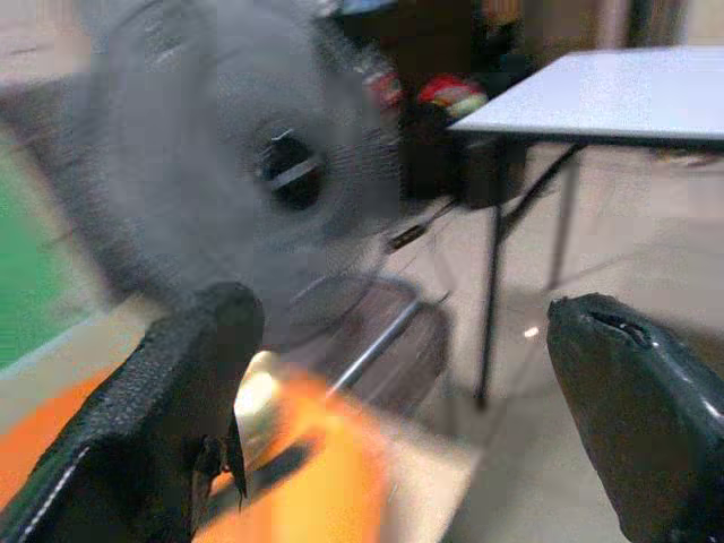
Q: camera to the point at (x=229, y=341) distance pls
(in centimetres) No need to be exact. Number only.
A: 8
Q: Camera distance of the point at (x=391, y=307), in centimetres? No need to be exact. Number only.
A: 80
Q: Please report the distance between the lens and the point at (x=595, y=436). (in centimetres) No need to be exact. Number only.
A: 8
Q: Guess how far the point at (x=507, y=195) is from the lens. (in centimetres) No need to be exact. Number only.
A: 81
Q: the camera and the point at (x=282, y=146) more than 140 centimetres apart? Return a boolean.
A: false
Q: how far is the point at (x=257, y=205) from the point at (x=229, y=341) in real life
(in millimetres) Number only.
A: 478
